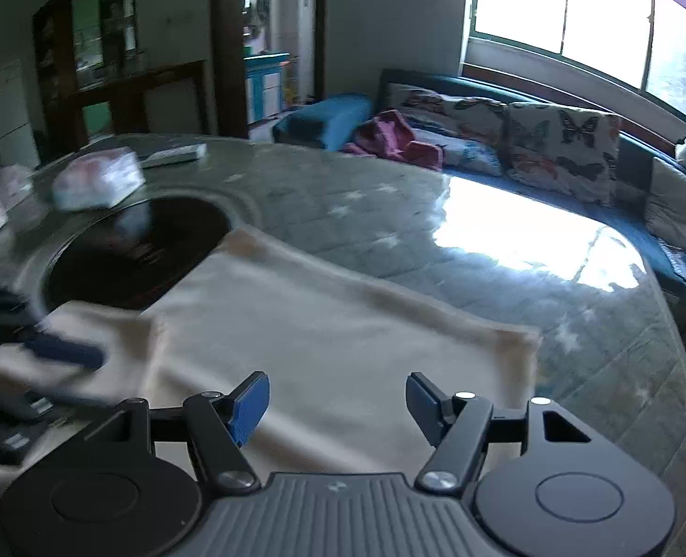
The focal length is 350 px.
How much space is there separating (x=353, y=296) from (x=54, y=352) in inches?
8.59

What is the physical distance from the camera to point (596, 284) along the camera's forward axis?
30.8 cm

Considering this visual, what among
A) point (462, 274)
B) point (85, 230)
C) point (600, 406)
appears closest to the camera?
point (600, 406)

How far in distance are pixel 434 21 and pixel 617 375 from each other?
1.914m

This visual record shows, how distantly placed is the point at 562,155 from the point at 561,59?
117.7 cm

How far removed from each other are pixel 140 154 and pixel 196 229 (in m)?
0.384

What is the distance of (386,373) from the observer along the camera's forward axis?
0.701ft

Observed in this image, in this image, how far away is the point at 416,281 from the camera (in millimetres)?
298

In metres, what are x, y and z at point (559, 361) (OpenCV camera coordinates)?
(0.172, 0.064, 0.231)

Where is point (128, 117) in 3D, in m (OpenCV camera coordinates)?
(-1.787, -1.387, 2.292)

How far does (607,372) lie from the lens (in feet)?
0.719

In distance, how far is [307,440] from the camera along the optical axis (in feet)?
0.577

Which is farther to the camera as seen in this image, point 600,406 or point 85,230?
point 85,230

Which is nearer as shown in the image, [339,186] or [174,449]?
[174,449]

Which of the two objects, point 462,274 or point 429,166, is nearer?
point 462,274

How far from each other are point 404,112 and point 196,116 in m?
1.609

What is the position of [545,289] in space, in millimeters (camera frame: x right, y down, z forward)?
(197, 9, 297)

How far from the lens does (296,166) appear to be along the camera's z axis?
0.497 meters

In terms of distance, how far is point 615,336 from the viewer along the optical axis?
0.250 m

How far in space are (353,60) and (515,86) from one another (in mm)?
988

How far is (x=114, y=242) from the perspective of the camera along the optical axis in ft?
1.127

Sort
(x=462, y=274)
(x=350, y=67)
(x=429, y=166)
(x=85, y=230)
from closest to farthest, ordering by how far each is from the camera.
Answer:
(x=462, y=274) < (x=85, y=230) < (x=429, y=166) < (x=350, y=67)

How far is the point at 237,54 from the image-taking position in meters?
2.056
